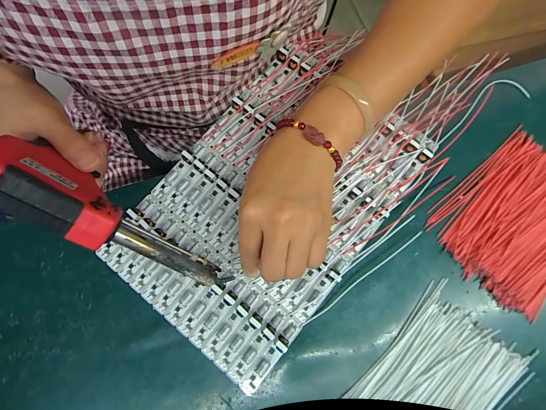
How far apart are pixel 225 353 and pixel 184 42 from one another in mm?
253

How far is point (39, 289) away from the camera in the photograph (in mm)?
262

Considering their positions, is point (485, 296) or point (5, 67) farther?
point (485, 296)

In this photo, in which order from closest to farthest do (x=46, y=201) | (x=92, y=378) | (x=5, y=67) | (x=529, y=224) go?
(x=46, y=201) → (x=5, y=67) → (x=92, y=378) → (x=529, y=224)

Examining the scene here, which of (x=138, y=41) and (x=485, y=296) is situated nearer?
(x=138, y=41)

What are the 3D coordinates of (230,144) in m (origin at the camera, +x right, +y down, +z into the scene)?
(-0.044, -0.063, 0.294)

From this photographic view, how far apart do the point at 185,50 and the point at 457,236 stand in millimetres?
288

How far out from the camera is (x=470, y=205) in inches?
11.49

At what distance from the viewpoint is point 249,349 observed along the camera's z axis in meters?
0.255

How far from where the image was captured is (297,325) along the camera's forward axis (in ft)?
0.869

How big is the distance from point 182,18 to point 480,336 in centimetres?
34.3

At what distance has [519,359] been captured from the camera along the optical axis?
264mm

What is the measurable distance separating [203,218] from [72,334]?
0.157 meters

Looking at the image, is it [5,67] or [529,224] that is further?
[529,224]

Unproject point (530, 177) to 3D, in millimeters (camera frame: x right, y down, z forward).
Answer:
(256, -27, 294)

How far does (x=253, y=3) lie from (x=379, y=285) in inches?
9.94

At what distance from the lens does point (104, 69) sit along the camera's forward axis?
194 mm

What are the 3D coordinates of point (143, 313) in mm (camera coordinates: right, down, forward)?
(-120, 100, 262)

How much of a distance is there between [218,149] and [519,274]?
0.307 m

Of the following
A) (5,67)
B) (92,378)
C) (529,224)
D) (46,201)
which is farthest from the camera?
(529,224)

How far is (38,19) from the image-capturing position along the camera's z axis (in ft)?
0.520

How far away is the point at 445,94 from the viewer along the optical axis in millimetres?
314

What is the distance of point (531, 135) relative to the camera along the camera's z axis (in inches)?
12.05
